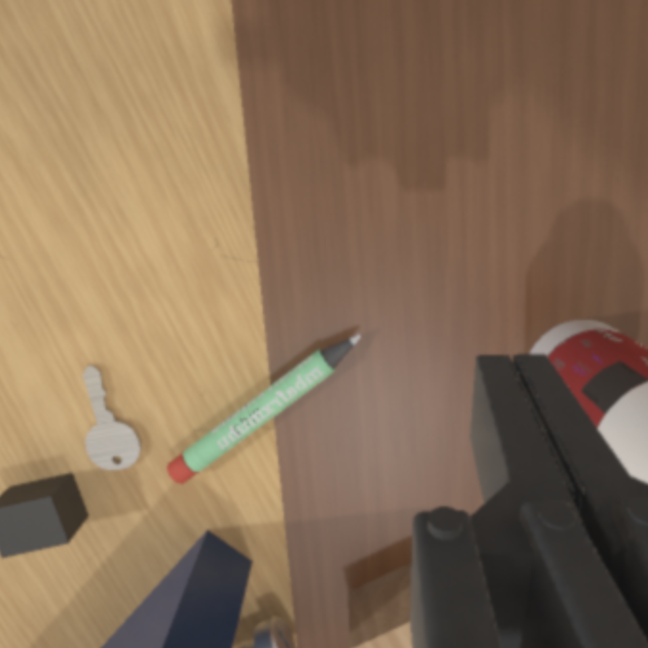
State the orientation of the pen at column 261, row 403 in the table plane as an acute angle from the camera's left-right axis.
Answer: 38°
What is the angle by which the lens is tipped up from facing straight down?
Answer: 14°
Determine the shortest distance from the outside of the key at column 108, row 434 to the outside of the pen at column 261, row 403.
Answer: 0.013 metres
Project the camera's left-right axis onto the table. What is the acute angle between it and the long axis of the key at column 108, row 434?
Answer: 88°
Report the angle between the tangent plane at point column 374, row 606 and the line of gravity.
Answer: 0°
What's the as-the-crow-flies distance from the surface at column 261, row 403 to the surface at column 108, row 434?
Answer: 0.065 metres
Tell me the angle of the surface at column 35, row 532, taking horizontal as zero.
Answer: 0°
